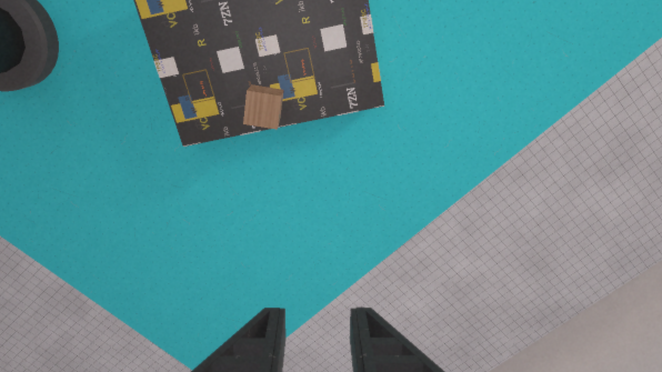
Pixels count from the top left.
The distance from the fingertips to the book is twenty-eight centimetres.
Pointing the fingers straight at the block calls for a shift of four centimetres left and two centimetres up.
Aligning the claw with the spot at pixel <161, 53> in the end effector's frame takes thirteen centimetres left and six centimetres up.
